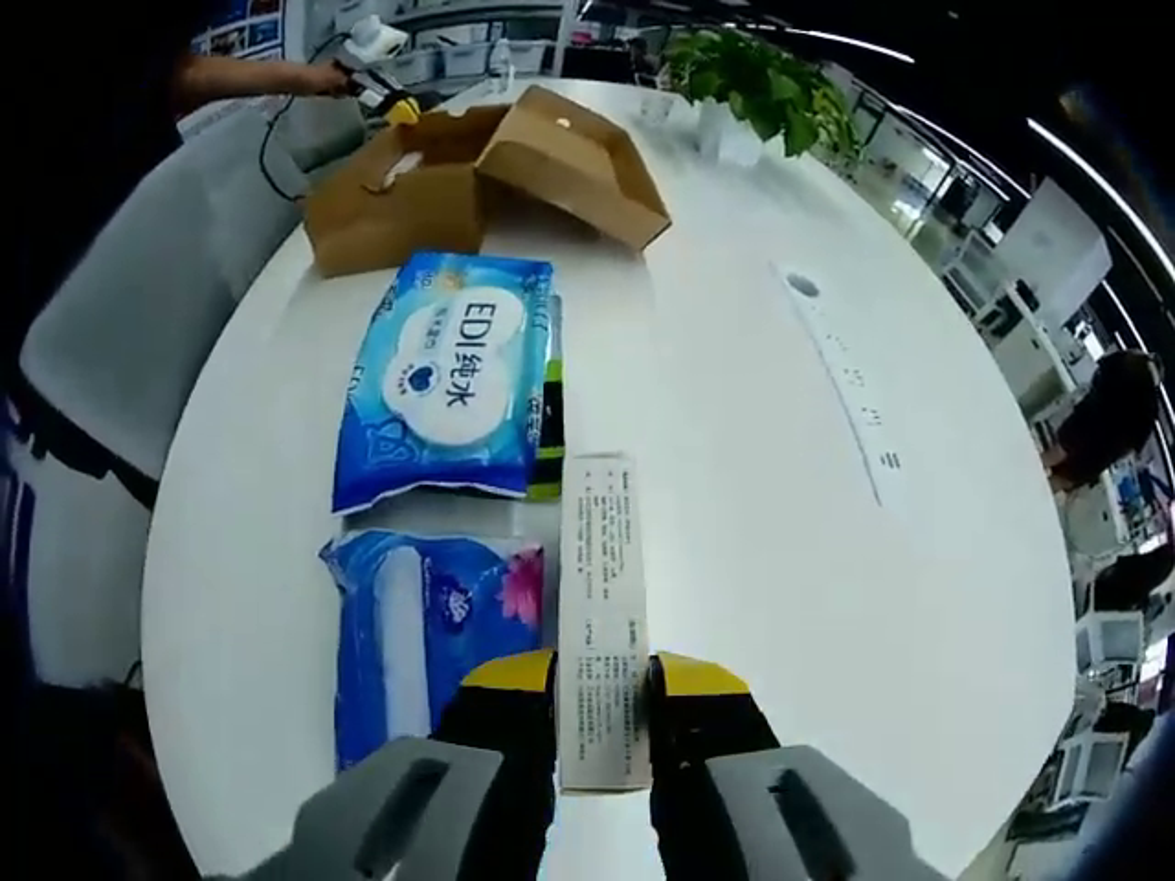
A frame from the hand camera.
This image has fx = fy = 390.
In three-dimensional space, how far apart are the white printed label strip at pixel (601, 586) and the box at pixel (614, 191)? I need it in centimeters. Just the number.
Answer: 27.0
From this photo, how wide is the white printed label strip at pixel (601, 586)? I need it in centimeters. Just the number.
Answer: 2.6
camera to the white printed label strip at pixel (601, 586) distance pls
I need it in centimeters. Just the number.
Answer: 12.2
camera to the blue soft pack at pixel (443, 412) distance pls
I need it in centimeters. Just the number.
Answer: 17.9
